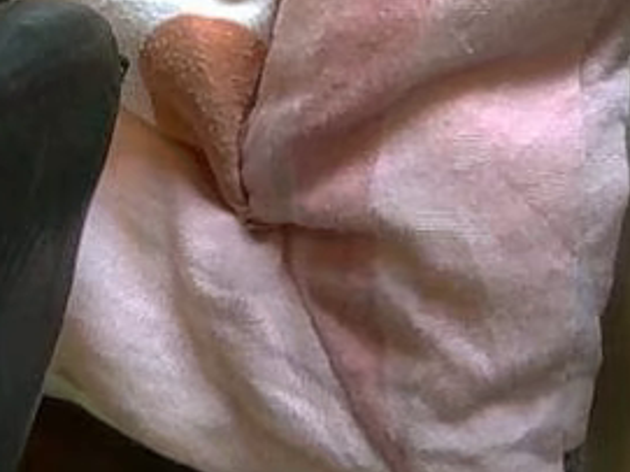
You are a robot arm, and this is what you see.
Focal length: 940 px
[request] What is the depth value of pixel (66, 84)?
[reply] Its depth is about 8.5 cm.
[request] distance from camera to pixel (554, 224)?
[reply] Close to 10.1 cm.
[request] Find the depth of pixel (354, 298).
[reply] 11.0 cm or so.
